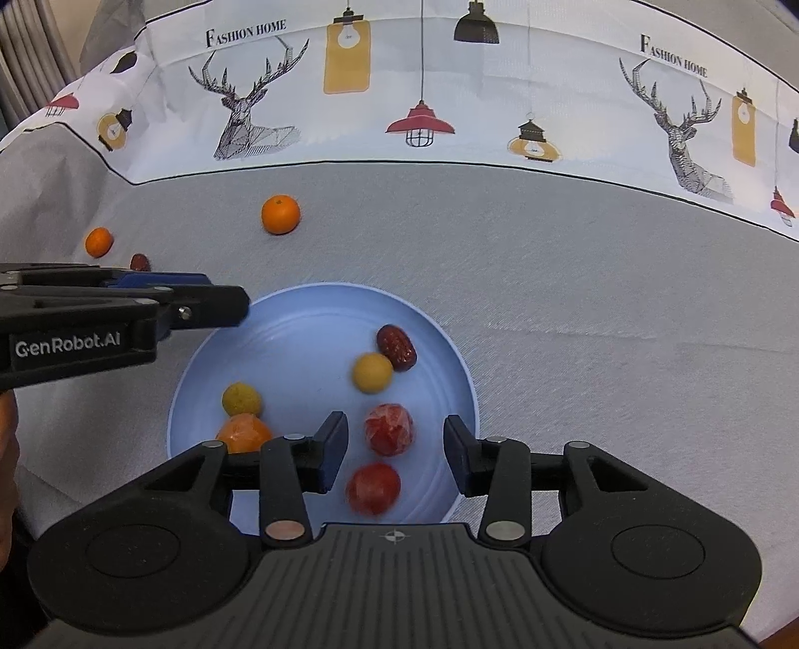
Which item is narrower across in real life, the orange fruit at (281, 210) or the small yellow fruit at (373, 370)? small yellow fruit
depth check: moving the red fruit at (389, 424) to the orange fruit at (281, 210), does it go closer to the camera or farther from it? farther
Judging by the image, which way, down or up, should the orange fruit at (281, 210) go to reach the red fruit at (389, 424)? down
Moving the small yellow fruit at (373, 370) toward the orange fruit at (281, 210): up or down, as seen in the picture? up
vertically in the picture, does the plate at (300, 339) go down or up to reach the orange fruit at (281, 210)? up
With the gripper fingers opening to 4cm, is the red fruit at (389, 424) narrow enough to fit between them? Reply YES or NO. YES
